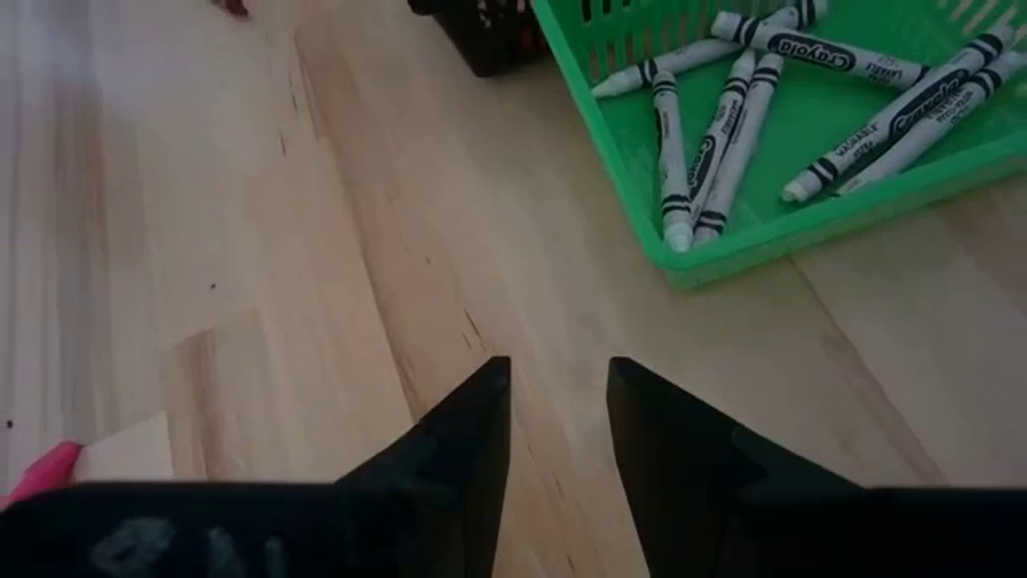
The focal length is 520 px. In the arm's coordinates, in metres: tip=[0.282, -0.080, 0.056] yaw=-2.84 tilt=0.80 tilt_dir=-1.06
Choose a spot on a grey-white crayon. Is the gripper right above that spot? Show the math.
Grey-white crayon: pixel (893, 121)
Where the gripper would land: (591, 432)
Offset right in the image ~ 0.104 m
Offset up in the image ~ 0.090 m
Image right, in the arm's axes = (cos(yaw), sin(yaw)) = (cos(-2.84), sin(-2.84)) = (-0.955, -0.297)
Image up, in the arm's axes = (-sin(yaw), cos(yaw)) = (0.297, -0.955)
Move = offset right * image right + offset up * image up = 0.104 * (-0.955, -0.297) + 0.090 * (0.297, -0.955) = (-0.073, -0.117) m
Goal = tip + move = (0.282, -0.080) + (-0.073, -0.117) = (0.209, -0.197) m
Distance to move = sqrt((-0.073)**2 + (-0.117)**2) = 0.138 m
Lined up (within 0.02 m)? 0.138 >= 0.02, so no
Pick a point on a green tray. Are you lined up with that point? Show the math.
Green tray: pixel (915, 29)
Where the gripper would land: (591, 432)
Offset right in the image ~ 0.125 m
Offset up in the image ~ 0.135 m
Image right, in the arm's axes = (cos(yaw), sin(yaw)) = (cos(-2.84), sin(-2.84)) = (-0.955, -0.297)
Image up, in the arm's axes = (-sin(yaw), cos(yaw)) = (0.297, -0.955)
Move = offset right * image right + offset up * image up = 0.125 * (-0.955, -0.297) + 0.135 * (0.297, -0.955) = (-0.079, -0.166) m
Goal = tip + move = (0.282, -0.080) + (-0.079, -0.166) = (0.203, -0.246) m
Distance to move = sqrt((-0.079)**2 + (-0.166)**2) = 0.184 m
Lined up (within 0.02 m)? 0.184 >= 0.02, so no
